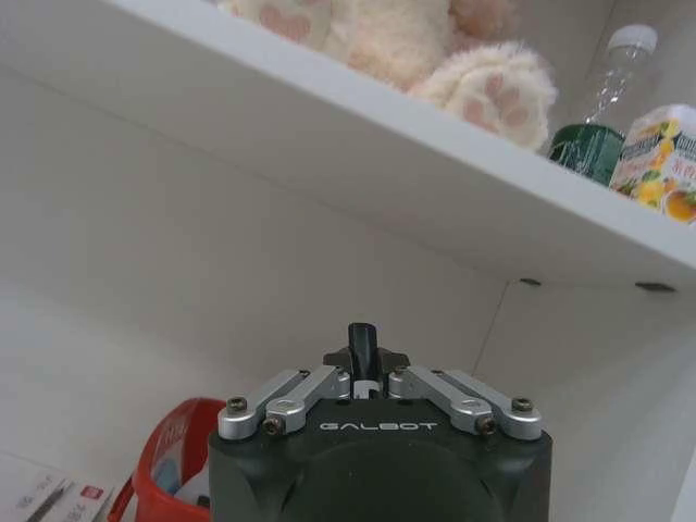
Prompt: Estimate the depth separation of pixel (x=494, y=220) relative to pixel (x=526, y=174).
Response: 6.3 cm

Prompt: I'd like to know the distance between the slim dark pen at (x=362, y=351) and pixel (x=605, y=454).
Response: 16.2 cm

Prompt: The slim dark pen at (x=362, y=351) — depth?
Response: 21.2 cm

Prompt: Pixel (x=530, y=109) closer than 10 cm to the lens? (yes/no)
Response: No

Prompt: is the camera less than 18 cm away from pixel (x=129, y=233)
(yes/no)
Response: No

